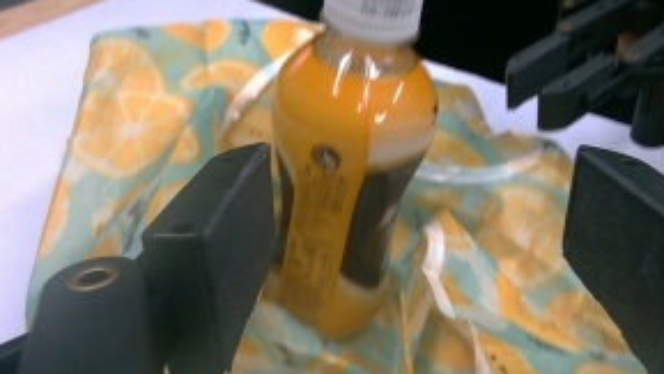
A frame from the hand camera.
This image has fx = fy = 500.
Input: How far apart are the point at (129, 60) and the point at (5, 356) in real space, point to point, in mm?
Output: 199 mm.
Input: Quick check: how far is the bottle at (354, 136) from the point at (605, 216), in mm?
Output: 88 mm.
Input: Work out which of the point at (288, 352) and the point at (366, 81) is closer to the camera.
Output: The point at (366, 81).
